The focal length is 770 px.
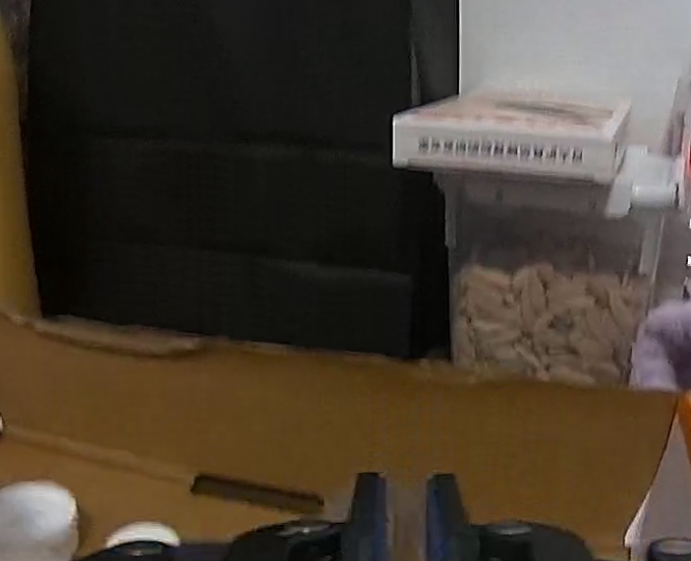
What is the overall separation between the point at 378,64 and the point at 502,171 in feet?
0.290

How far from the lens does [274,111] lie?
39.5 cm

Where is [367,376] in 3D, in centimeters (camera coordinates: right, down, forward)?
(0.8, 3.4, 27.4)

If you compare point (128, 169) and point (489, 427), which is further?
point (128, 169)

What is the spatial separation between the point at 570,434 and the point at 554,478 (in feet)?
0.064

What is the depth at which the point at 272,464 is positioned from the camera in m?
0.302

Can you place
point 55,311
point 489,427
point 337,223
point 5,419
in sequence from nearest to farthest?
point 489,427, point 5,419, point 337,223, point 55,311

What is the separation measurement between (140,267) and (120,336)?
5.91 inches

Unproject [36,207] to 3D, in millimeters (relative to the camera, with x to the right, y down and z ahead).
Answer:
(-200, -48, 471)

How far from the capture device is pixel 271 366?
0.285 meters

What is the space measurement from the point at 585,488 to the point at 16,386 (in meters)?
0.252

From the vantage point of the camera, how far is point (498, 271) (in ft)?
1.209

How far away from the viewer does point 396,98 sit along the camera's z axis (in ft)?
1.193

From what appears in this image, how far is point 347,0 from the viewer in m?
0.360

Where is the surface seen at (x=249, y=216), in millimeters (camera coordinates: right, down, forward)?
(-52, -35, 416)

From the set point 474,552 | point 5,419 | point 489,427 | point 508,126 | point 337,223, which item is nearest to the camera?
point 474,552

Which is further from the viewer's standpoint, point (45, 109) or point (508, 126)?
point (45, 109)

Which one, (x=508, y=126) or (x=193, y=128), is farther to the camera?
(x=193, y=128)

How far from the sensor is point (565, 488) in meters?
0.264

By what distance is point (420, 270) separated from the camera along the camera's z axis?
1.288 ft

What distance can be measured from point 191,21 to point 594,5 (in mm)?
236

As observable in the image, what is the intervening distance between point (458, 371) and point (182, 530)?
0.124 meters

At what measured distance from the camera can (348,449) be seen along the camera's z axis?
0.943 ft
